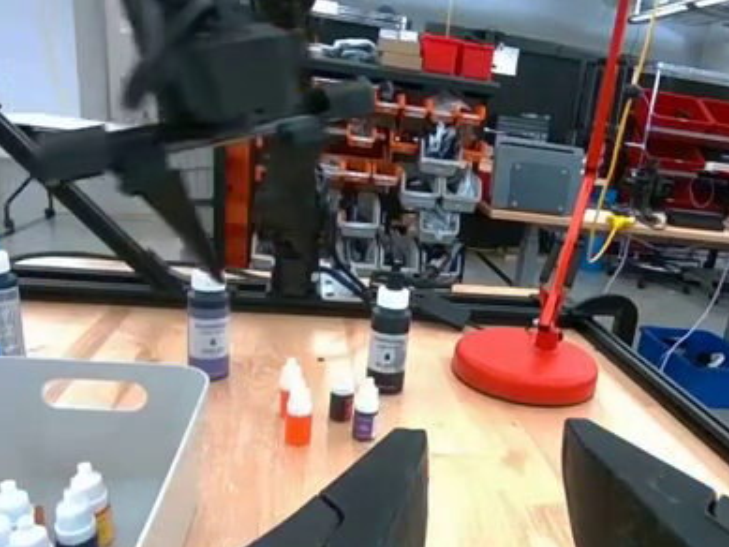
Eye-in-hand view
Query: Treated as a south-up map, would the white cap seen at <29, 531> lie to the south of the black-labelled bottle seen at <390, 313>? Return JSON.
Result: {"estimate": "no"}
Query: Looking at this photo, which side of the small orange bottle seen at <298, 413> holds the white cap seen at <29, 531>, right or left? Return JSON.
Result: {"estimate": "left"}
Query: If a cloth is pulled across the picture starting from the left edge, which gets covered first: the small orange bottle seen at <298, 413> or the white cap seen at <29, 531>? Return JSON.
Result: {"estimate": "the white cap"}
Query: If depth keying removed only the more distant of the white cap seen at <29, 531> and the black-labelled bottle seen at <390, 313>, would the black-labelled bottle seen at <390, 313> stay in the picture? Return JSON.
Result: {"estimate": "no"}
Query: In top-left-origin pixel coordinates, is the y of the black-labelled bottle seen at <390, 313> minus the y of the white cap seen at <29, 531> positive or negative? Return JSON.
Result: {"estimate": "negative"}
